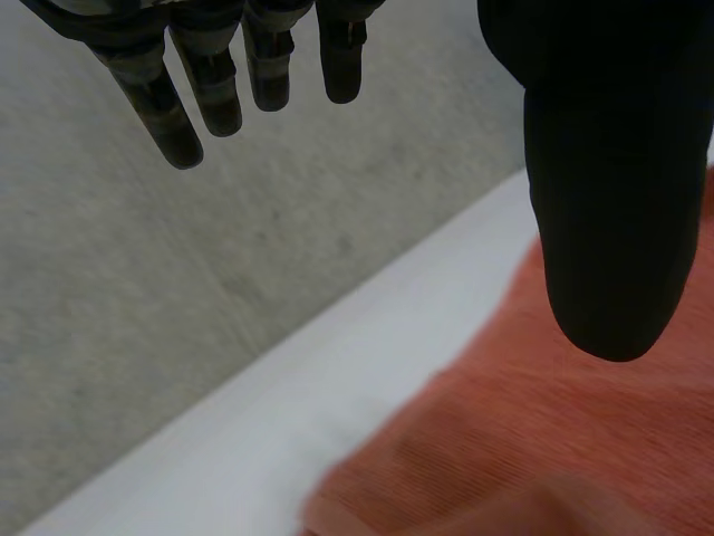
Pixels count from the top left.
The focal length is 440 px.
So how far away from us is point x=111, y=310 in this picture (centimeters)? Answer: About 56.5 cm from the camera.
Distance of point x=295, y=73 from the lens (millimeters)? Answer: I'd say 706 mm.
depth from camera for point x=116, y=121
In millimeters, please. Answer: It's 584 mm away.
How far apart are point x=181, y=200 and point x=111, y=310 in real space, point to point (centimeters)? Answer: 17.5 cm
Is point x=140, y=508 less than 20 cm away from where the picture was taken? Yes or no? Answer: No.
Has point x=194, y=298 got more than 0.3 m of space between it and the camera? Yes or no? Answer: Yes.
